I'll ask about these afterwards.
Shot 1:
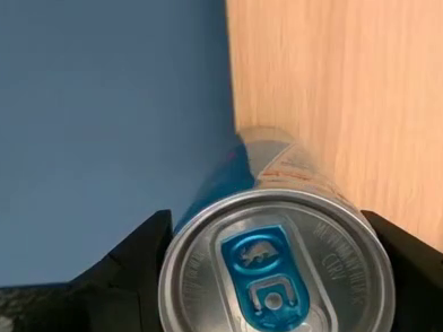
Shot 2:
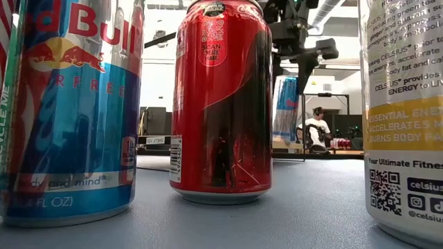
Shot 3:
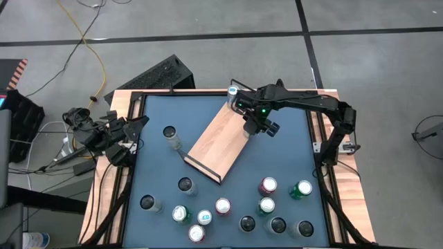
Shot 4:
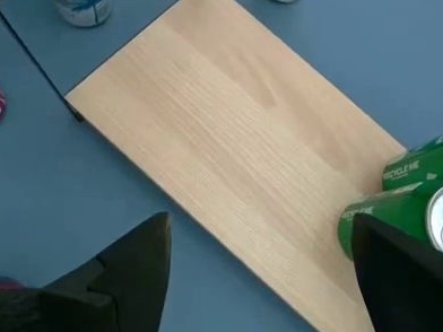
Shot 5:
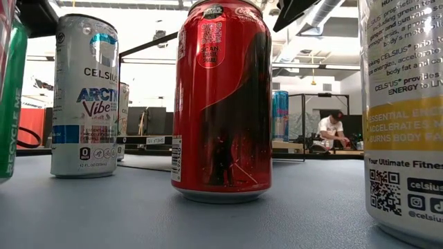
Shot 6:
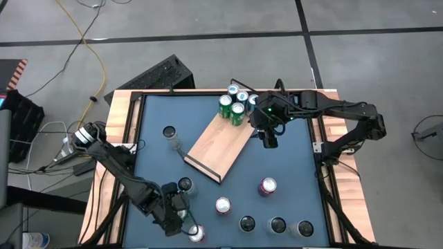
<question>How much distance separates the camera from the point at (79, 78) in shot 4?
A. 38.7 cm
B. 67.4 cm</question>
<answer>A. 38.7 cm</answer>
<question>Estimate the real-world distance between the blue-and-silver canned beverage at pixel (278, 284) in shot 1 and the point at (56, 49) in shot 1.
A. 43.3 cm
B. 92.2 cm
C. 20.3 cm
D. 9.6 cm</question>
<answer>C. 20.3 cm</answer>
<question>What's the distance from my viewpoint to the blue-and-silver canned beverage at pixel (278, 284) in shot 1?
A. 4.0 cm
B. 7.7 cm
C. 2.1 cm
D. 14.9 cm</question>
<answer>B. 7.7 cm</answer>
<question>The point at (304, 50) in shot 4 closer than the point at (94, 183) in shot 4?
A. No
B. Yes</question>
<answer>A. No</answer>
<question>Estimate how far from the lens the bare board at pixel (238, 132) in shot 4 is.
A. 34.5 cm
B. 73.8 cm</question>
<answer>A. 34.5 cm</answer>
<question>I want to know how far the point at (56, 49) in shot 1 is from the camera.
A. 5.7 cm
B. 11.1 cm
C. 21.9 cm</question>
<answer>C. 21.9 cm</answer>
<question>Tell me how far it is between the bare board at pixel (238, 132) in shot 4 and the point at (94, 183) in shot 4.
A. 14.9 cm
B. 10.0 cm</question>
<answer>A. 14.9 cm</answer>
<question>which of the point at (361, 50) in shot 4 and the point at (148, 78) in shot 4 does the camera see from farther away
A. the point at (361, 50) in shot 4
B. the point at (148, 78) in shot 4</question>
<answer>A. the point at (361, 50) in shot 4</answer>
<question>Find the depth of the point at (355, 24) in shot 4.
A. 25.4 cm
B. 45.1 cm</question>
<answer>B. 45.1 cm</answer>
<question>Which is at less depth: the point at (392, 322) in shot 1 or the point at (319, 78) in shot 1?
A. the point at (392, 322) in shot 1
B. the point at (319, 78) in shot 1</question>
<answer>A. the point at (392, 322) in shot 1</answer>
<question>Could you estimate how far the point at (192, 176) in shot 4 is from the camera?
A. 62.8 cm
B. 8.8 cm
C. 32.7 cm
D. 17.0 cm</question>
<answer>C. 32.7 cm</answer>
